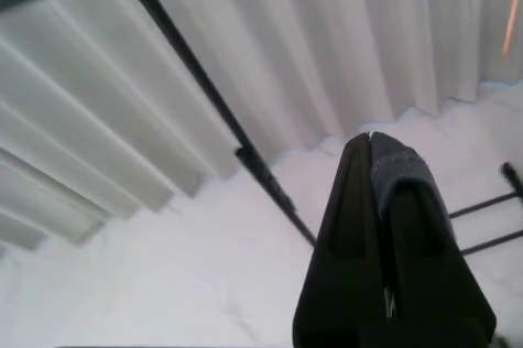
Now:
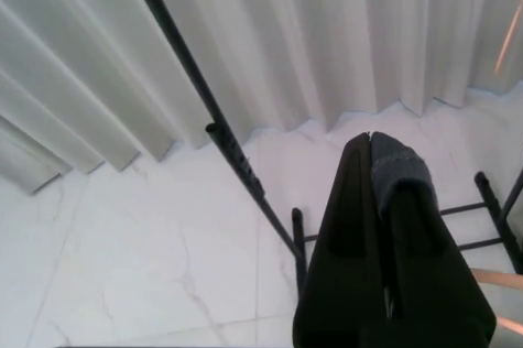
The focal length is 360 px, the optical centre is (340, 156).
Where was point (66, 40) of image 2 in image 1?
[95, 94]
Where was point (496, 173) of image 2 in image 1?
[521, 162]
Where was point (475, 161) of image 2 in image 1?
[498, 153]
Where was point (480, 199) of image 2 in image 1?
[510, 190]
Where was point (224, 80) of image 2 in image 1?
[242, 110]
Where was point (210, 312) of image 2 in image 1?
[258, 336]
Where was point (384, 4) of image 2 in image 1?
[385, 14]
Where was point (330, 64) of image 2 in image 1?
[341, 79]
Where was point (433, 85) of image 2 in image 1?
[444, 84]
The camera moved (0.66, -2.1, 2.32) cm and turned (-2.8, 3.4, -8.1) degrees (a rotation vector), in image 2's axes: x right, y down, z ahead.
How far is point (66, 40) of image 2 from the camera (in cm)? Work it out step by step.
In image 1: (95, 94)
Lens distortion: small
With the camera's turn undone = (95, 94) rotated by (2.8, -3.4, 8.1) degrees = (72, 35)
Parallax in x = 72 − 66 = 6 px, too small to triangulate
Depth by eye ≈ 114.7 cm
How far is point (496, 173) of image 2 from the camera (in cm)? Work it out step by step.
In image 1: (521, 162)
Lens distortion: small
With the camera's turn undone = (521, 162) rotated by (2.8, -3.4, 8.1) degrees = (494, 168)
Parallax in y = 168 − 173 = -5 px, too small to triangulate
Depth by eye ≈ 139.0 cm
